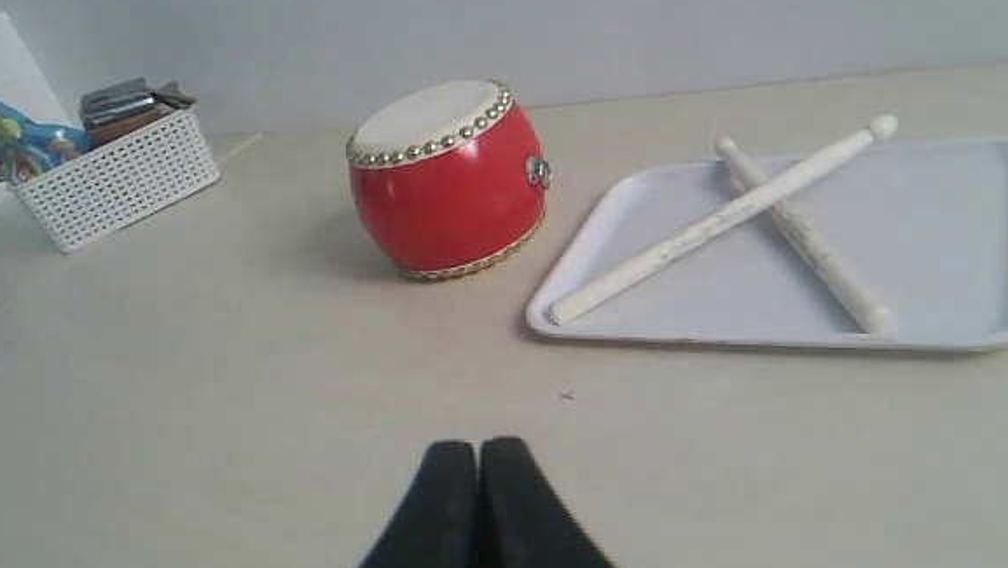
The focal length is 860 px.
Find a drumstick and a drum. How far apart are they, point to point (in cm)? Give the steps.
Drumstick: at (832, 158), depth ≈ 51.4 cm
Drum: at (448, 166), depth ≈ 56.6 cm
Offset in the image plane ≈ 22.9 cm
Depth offset = 56.6 - 51.4 = 5.2 cm
Straight-line distance = sqrt(offset in the image plane^2 + depth offset^2) = sqrt(22.9^2 + 5.2^2) = 23.5 cm
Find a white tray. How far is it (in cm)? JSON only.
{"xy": [925, 219], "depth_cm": 48.1}
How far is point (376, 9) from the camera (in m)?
0.914
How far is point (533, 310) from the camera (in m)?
0.531
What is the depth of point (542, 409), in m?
0.459
